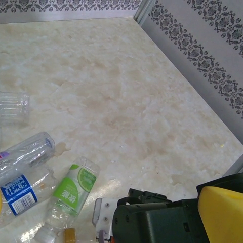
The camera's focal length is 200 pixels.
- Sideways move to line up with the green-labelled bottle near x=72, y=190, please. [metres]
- Left: 0.048 metres.
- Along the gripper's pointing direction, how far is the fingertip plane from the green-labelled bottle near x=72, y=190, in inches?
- 7.8 inches.
